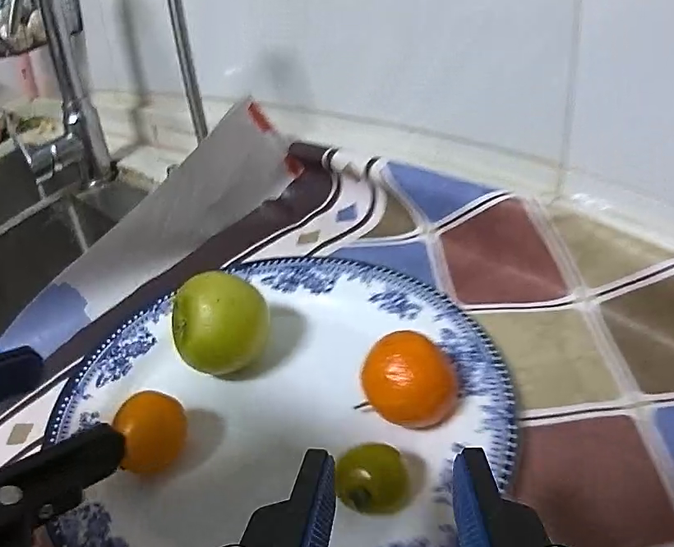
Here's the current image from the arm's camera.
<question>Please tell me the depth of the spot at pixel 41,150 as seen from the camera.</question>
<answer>485 millimeters</answer>
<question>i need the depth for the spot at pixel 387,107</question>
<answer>339 millimeters</answer>
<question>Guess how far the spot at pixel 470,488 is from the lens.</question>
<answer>90 millimeters</answer>
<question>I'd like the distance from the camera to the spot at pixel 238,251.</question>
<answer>342 millimeters</answer>
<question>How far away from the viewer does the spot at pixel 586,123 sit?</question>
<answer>247 millimeters</answer>
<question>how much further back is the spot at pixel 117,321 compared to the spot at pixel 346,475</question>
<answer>130 millimeters</answer>
